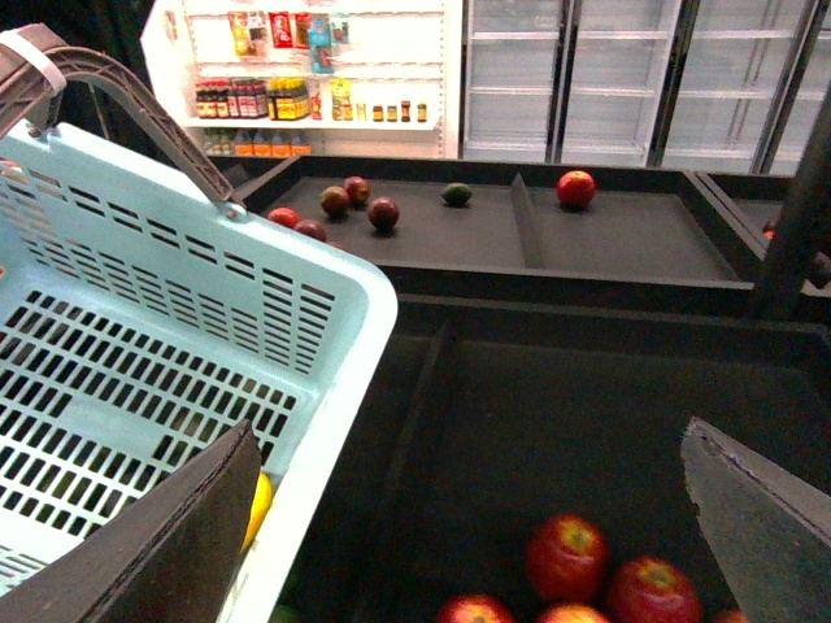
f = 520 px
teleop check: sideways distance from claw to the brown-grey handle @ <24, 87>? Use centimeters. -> Should be 18.5 centimeters left.
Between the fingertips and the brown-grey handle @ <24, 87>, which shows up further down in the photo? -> In the photo, the fingertips appear further down.
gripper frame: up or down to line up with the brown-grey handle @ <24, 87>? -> You'd move up.
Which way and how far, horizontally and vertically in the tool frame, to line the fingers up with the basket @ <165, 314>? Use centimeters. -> The gripper should go 23.6 centimeters left and 16.1 centimeters down.
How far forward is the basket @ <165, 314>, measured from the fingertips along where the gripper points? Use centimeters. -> 32.8 centimeters along the approach axis.
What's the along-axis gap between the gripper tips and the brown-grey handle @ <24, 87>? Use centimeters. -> Around 17.6 centimeters forward.
